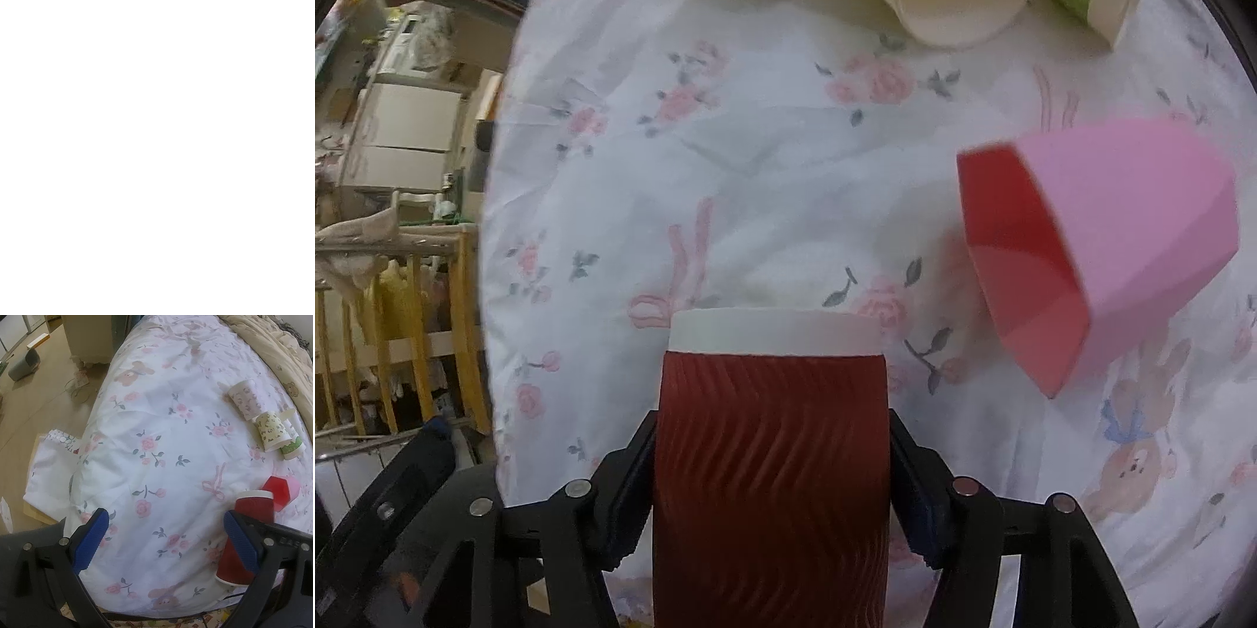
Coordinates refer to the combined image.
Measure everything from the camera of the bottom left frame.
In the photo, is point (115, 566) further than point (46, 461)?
No

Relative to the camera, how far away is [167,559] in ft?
0.559

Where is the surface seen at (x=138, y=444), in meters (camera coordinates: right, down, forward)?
(-0.023, -0.035, 0.187)

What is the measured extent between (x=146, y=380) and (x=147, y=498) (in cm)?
17.3

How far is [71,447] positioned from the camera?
1.556ft

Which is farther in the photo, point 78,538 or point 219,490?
point 219,490

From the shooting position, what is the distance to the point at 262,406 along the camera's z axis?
0.666ft

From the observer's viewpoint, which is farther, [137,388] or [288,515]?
[288,515]

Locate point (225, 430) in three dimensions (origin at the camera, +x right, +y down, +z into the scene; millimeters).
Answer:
(122, -74, 236)

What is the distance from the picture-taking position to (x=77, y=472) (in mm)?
175

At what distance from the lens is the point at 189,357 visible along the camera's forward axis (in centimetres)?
23.5

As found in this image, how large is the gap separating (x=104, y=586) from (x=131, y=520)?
9.5cm

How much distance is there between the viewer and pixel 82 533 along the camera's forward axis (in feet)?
0.262

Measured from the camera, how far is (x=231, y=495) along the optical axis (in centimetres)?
21.7

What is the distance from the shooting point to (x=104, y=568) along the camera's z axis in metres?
0.137

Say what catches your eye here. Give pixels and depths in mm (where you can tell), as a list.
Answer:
- red cup (253, 514): 159 mm
- cream quilt (309, 375)

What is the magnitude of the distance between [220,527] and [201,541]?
39mm

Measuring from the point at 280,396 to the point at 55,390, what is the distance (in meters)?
1.130
